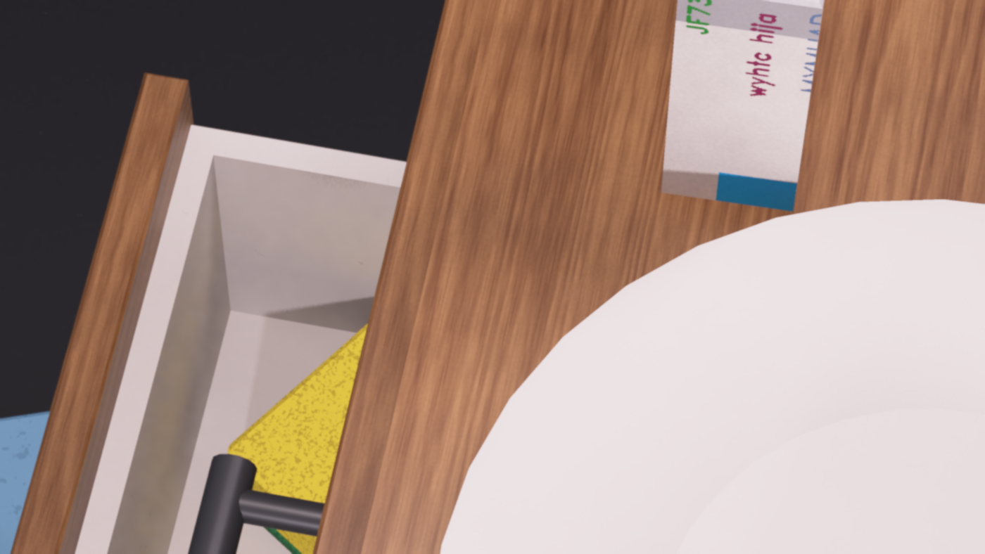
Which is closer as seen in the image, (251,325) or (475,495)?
(475,495)

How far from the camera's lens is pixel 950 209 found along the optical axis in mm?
873

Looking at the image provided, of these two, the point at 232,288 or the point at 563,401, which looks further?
the point at 232,288

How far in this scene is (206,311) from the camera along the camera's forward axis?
1.12 m

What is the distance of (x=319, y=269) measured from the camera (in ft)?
3.71

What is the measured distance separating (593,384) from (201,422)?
310mm

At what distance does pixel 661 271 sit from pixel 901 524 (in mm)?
75

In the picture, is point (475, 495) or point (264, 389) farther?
point (264, 389)

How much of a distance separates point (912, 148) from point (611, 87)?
0.226 ft

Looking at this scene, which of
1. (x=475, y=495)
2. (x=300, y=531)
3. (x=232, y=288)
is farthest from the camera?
(x=232, y=288)

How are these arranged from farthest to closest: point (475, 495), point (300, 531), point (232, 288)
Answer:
point (232, 288) → point (300, 531) → point (475, 495)

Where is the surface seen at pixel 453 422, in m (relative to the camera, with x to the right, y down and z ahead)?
(-0.008, 0.031, 0.864)

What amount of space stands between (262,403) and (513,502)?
12.43 inches

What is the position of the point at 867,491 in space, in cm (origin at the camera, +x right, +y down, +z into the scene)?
(8.0, 4.6, 85.2)

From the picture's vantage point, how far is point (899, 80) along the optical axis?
0.91m

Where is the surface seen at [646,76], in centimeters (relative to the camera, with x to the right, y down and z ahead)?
(3.5, -4.5, 90.6)

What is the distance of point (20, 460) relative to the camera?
129.7 cm

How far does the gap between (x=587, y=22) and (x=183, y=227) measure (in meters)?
0.20

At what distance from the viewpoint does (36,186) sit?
176.3 cm

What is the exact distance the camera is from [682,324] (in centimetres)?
86.1

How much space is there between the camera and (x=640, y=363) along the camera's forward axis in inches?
33.74

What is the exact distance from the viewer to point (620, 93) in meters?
0.90

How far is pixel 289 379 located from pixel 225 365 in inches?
0.75
